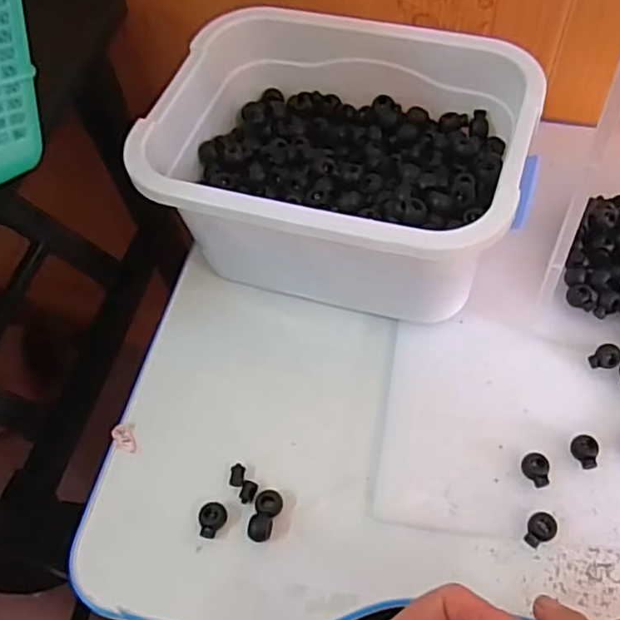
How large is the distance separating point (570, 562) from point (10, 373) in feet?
1.616

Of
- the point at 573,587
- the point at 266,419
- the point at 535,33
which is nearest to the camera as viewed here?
the point at 573,587

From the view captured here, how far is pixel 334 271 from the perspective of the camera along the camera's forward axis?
0.471 meters

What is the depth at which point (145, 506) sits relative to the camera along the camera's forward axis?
413mm

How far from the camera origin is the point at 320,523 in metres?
0.394

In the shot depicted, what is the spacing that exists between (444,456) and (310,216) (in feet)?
0.590

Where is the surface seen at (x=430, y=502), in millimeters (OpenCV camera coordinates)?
(79, 126, 389)

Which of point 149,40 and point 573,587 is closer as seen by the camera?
point 573,587

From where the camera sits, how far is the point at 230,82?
0.496 meters

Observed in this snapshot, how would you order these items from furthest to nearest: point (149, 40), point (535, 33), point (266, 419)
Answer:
point (149, 40)
point (535, 33)
point (266, 419)

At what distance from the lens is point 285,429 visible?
0.435 metres

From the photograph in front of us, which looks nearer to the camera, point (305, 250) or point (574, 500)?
point (574, 500)

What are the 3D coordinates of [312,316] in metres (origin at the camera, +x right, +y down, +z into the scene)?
(0.003, 0.006, 0.482)

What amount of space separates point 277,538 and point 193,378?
0.134 metres

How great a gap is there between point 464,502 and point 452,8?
0.396 m

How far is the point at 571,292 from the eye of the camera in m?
0.448

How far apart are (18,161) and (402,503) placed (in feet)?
1.066

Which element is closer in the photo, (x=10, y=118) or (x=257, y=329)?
(x=10, y=118)

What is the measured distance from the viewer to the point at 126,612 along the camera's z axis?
1.248ft

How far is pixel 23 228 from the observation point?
58.0 cm

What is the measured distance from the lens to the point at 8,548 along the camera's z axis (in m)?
0.653

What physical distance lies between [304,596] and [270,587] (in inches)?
0.88

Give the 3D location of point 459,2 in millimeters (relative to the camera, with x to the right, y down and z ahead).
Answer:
(123, -249, 514)
